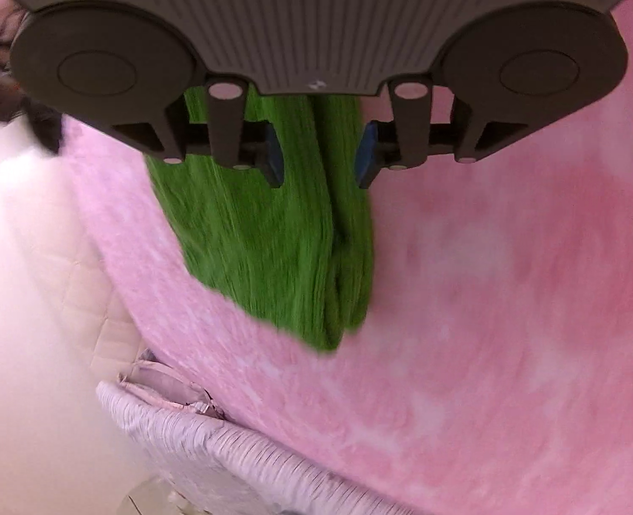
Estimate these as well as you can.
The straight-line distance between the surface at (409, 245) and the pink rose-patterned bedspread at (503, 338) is 9.2 cm.
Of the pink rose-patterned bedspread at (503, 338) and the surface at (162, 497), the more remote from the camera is the surface at (162, 497).
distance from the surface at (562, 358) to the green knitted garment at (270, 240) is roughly 21.4 cm
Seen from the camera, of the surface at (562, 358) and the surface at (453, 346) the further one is the surface at (453, 346).
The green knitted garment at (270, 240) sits 20.0 cm from the camera.
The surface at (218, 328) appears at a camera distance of 47.5 cm.
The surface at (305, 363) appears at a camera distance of 36.2 cm.
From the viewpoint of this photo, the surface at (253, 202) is 19.1 cm away.
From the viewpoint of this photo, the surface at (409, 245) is 19.8 cm away.
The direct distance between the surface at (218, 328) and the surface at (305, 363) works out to 18.0 cm.
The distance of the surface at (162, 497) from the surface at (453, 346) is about 184.3 cm.
